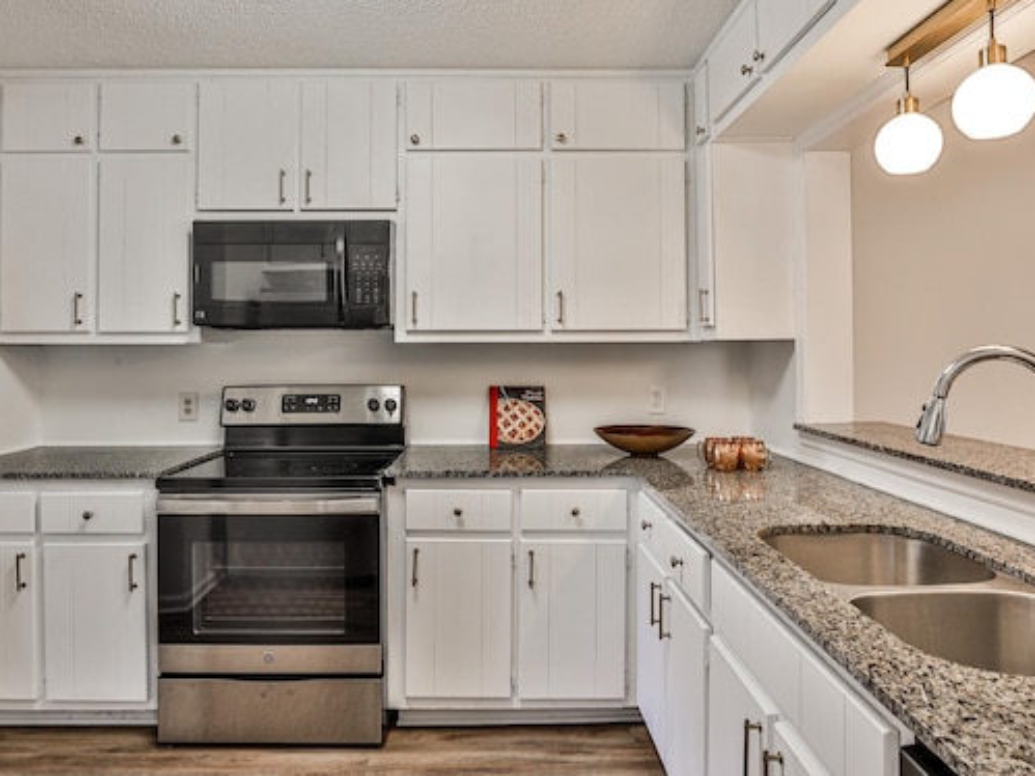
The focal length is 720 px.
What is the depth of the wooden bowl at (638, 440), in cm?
266.6
